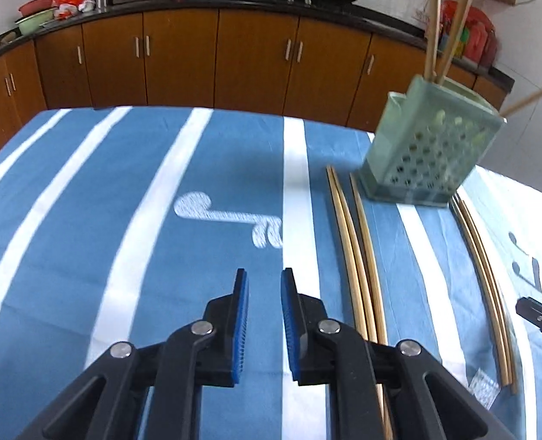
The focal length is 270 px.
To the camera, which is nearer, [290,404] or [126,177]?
[290,404]

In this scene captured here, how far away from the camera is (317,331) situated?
0.254 feet

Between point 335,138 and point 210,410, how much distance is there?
337 millimetres

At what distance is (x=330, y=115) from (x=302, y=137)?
1.169m

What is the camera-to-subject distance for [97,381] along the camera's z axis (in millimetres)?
51

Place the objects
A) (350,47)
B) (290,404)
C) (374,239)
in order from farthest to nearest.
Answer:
(350,47) → (374,239) → (290,404)

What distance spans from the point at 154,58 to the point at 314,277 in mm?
1327

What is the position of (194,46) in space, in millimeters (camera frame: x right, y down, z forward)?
(-356, -818, 1024)

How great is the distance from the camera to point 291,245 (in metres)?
0.215

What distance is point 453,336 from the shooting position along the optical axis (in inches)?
6.72

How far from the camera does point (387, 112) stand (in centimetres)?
22.8

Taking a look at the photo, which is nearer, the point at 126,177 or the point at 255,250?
the point at 255,250

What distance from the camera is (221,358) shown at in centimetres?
6.9

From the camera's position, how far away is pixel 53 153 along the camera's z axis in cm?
24.7

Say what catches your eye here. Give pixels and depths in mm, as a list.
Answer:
- pale green perforated utensil holder (430, 147): 215 mm

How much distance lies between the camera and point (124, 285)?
0.167m

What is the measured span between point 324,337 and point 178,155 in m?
0.251

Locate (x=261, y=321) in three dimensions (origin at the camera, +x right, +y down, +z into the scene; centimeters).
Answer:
(-0.6, 6.8, 16.8)
